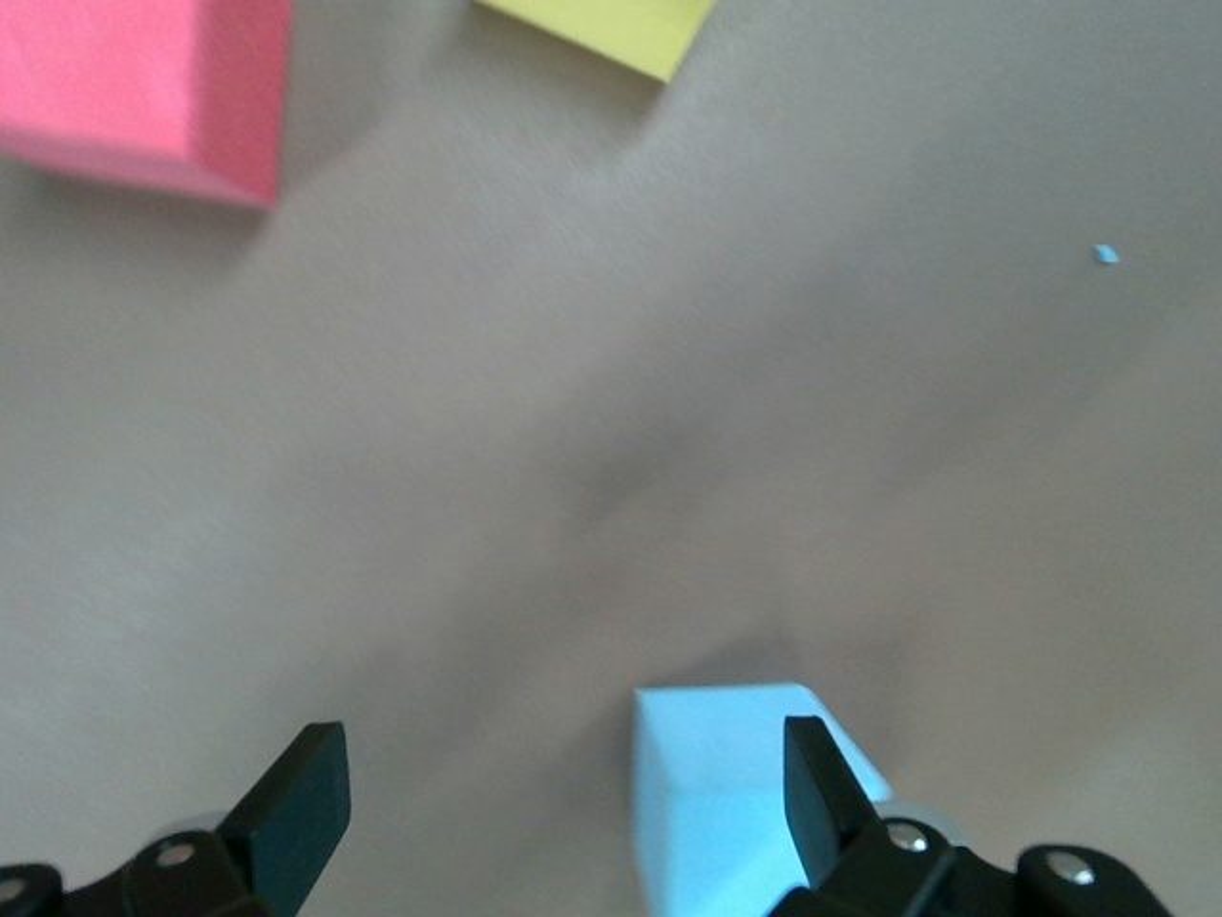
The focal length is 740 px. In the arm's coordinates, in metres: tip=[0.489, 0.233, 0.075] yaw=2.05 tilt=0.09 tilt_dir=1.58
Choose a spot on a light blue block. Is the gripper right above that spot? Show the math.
Light blue block: at (715, 845)
Spot straight below the gripper: (559, 606)
Offset right in the image ≈ 0.039 m
Offset up in the image ≈ -0.047 m
Image right, in the arm's axes = (cos(yaw), sin(yaw)) = (cos(2.05), sin(2.05)) = (-0.461, 0.887)
Image up, in the arm's axes = (-sin(yaw), cos(yaw)) = (-0.887, -0.461)
Move = offset right × image right + offset up × image up = 0.039 × (-0.461, 0.887) + (-0.047) × (-0.887, -0.461) = (0.024, 0.056) m
Goal = tip + move = (0.489, 0.233) + (0.024, 0.056) = (0.513, 0.289) m
Distance to move = √(0.024² + 0.056²) = 0.061 m
Lined up (within 0.02 m)? 0.061 ≥ 0.02, so no
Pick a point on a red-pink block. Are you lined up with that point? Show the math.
Red-pink block: at (149, 94)
Spot straight below the gripper: (559, 606)
Offset right in the image ≈ -0.087 m
Offset up in the image ≈ 0.140 m
Image right, in the arm's axes = (cos(yaw), sin(yaw)) = (cos(2.05), sin(2.05)) = (-0.461, 0.887)
Image up, in the arm's axes = (-sin(yaw), cos(yaw)) = (-0.887, -0.461)
Move = offset right × image right + offset up × image up = -0.087 × (-0.461, 0.887) + 0.140 × (-0.887, -0.461) = (-0.084, -0.142) m
Goal = tip + move = (0.489, 0.233) + (-0.084, -0.142) = (0.405, 0.091) m
Distance to move = √((-0.084)² + (-0.142)²) = 0.165 m
Lined up (within 0.02 m)? 0.165 ≥ 0.02, so no
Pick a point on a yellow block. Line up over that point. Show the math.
Yellow block: at (646, 37)
Spot straight below the gripper: (559, 606)
Offset right in the image ≈ 0.027 m
Offset up in the image ≈ 0.167 m
Image right, in the arm's axes = (cos(yaw), sin(yaw)) = (cos(2.05), sin(2.05)) = (-0.461, 0.887)
Image up, in the arm's axes = (-sin(yaw), cos(yaw)) = (-0.887, -0.461)
Move = offset right × image right + offset up × image up = 0.027 × (-0.461, 0.887) + 0.167 × (-0.887, -0.461) = (-0.161, -0.053) m
Goal = tip + move = (0.489, 0.233) + (-0.161, -0.053) = (0.328, 0.180) m
Distance to move = √((-0.161)² + (-0.053)²) = 0.169 m
Lined up before the move (within 0.02 m)? 0.169 ≥ 0.02, so no
